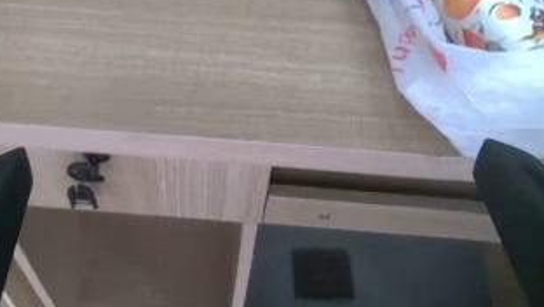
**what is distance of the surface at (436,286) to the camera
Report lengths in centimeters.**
Around 115.8 centimeters.

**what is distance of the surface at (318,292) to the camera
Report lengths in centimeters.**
Around 110.7 centimeters.

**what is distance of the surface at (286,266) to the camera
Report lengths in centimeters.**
Around 113.7 centimeters.

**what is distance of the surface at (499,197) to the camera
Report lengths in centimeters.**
Around 12.8 centimeters.

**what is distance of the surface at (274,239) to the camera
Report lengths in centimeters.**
Around 117.7 centimeters.

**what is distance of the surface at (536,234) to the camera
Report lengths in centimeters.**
Around 11.3 centimeters.

